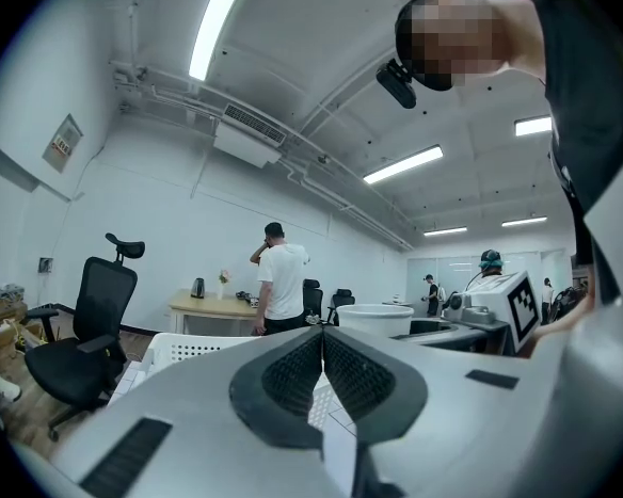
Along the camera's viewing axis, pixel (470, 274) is twelve feet out.
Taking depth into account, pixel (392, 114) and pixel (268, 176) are eight feet apart.
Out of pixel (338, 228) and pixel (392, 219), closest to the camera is pixel (338, 228).
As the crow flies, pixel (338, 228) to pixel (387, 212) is six feet.
